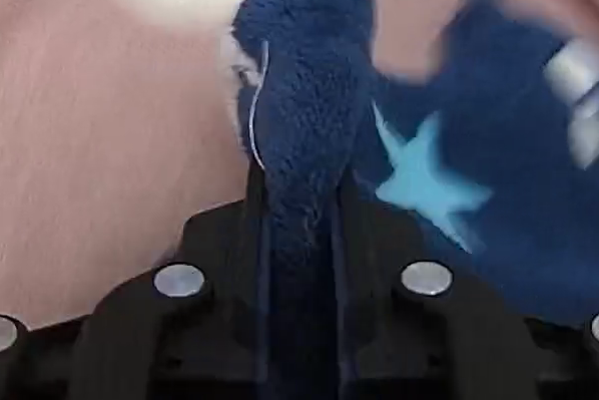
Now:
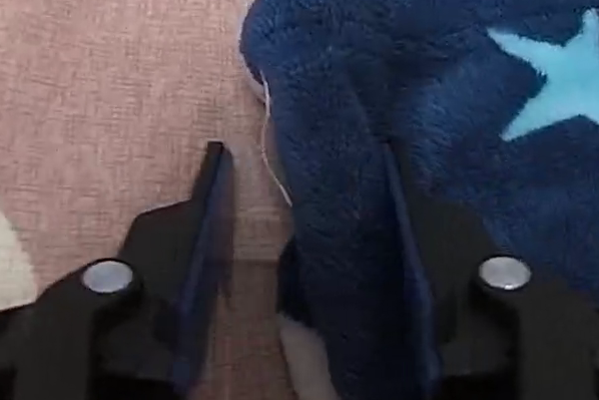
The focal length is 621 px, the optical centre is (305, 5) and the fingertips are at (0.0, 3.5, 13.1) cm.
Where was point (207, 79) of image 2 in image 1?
[72, 160]
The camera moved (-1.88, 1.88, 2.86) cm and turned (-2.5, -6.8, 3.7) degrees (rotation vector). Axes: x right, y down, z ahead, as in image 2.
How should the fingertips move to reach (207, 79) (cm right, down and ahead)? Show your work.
Match in image 1: (72, 160)
Lens distortion: too large to triangulate
Depth ≈ 13.9 cm
Right of the camera = (x − centre x) × depth ÷ focal length = (207 − 305) × 13.9 ÷ 621 = -2.2 cm
Down from the camera = (y − centre y) × depth ÷ focal length = (79 − 5) × 13.9 ÷ 621 = 1.7 cm
Offset = (right, down, depth) − fingertips = (-2.2, 1.7, 13.9) − (0.0, 3.5, 13.1) = (-2.2, -1.8, 0.8) cm
Between the fingers? maybe
